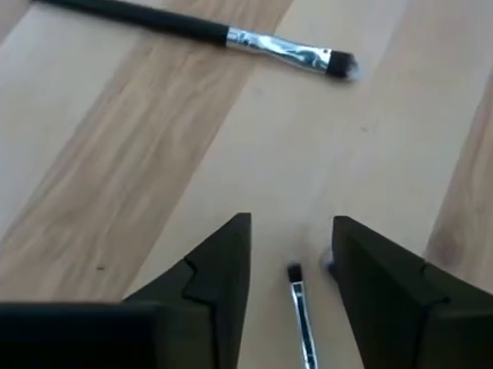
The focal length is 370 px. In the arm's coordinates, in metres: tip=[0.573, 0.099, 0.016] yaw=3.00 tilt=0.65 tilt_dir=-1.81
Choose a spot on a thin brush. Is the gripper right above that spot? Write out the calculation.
Thin brush: pixel (299, 305)
Going straight down, the gripper lands at: (283, 236)
Error right in the image ≈ 0.005 m
Error up in the image ≈ -0.023 m
Image right, in the arm's axes = (cos(yaw), sin(yaw)) = (cos(3.00), sin(3.00)) = (-0.990, 0.141)
Image up, in the arm's axes = (-sin(yaw), cos(yaw)) = (-0.141, -0.990)
Move = error right * image right + error up * image up = 0.005 * (-0.990, 0.141) + (-0.023) * (-0.141, -0.990) = (-0.002, 0.023) m
New position = tip + move = (0.573, 0.099) + (-0.002, 0.023) = (0.571, 0.122) m
Length of the move = sqrt((-0.002)^2 + 0.023^2) = 0.023 m
Lined up (within 0.02 m)? 0.023 >= 0.02, so no
